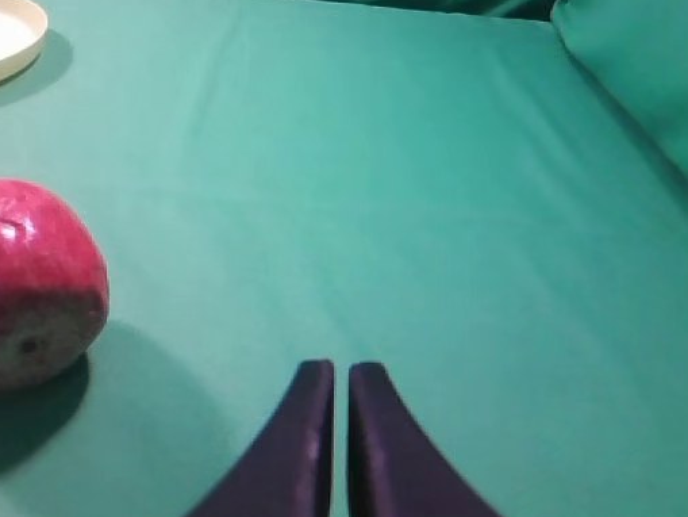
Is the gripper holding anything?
No, there is nothing between its fingers.
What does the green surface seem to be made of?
It seems to be made of fabric.
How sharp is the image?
Somewhat soft and blurry.
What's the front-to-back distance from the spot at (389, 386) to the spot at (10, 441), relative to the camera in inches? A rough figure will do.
The spot at (10, 441) is 6 inches farther back.
